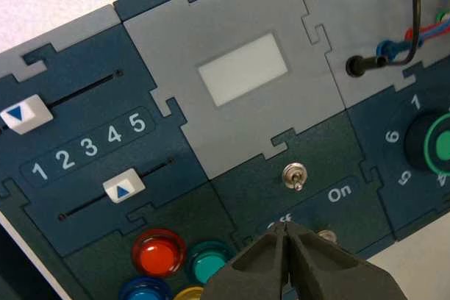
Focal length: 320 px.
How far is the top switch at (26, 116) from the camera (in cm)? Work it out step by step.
True size: about 1.4 cm
Edge pixels: (19, 102), (32, 128)
Apparent size = sqrt((32 - 19)^2 + (128 - 102)^2) = 29 px
Depth = focal length * true size / apparent size = 320 * 1.4 / 29 = 15.4 cm
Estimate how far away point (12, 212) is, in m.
0.176
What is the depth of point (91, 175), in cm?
18.1
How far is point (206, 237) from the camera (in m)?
0.205
